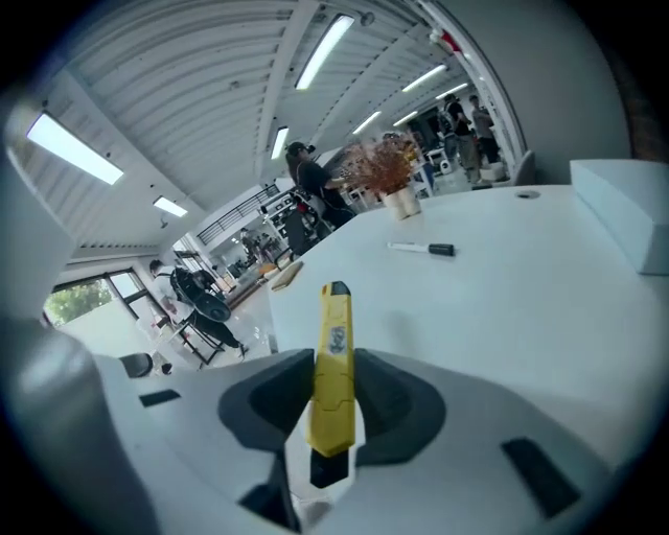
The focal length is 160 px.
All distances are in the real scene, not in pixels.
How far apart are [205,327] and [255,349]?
780 millimetres

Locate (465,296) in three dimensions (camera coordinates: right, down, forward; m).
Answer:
(0.143, 0.028, 0.146)

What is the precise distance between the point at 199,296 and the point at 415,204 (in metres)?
2.412

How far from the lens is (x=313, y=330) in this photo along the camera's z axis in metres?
0.247

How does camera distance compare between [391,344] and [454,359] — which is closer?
[454,359]

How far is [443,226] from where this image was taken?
0.936 feet

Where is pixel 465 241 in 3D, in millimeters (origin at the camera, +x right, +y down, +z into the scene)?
(208, -47, 212)

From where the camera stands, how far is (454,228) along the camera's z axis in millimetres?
258

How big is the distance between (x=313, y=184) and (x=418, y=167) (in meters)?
1.108

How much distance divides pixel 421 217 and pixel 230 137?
347.8cm

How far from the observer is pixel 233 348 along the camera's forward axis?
204.8 centimetres

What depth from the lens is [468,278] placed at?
0.525ft

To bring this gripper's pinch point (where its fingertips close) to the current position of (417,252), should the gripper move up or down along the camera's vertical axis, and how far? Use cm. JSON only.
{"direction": "up", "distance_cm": 8.6}

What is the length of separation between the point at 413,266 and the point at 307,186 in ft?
4.535

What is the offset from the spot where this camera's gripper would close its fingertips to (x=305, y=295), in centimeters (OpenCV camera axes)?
(-6.6, 0.5, 26.8)

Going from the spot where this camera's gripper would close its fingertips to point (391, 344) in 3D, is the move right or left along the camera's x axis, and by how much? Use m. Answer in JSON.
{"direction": "right", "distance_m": 0.066}

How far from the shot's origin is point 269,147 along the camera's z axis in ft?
10.042

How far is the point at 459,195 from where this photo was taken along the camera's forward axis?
357 millimetres

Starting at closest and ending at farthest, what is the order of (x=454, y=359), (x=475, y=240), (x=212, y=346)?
(x=454, y=359), (x=475, y=240), (x=212, y=346)

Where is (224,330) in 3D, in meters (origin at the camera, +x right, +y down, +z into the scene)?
(-1.582, 0.845, 1.897)

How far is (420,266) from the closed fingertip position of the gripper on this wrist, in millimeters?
195

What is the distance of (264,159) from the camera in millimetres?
3393

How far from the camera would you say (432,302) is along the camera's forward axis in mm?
168

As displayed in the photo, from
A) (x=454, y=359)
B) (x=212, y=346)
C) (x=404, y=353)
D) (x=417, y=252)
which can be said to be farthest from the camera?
(x=212, y=346)

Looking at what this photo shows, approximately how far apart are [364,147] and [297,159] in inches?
52.16

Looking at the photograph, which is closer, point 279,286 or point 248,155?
point 279,286

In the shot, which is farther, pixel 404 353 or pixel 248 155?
pixel 248 155
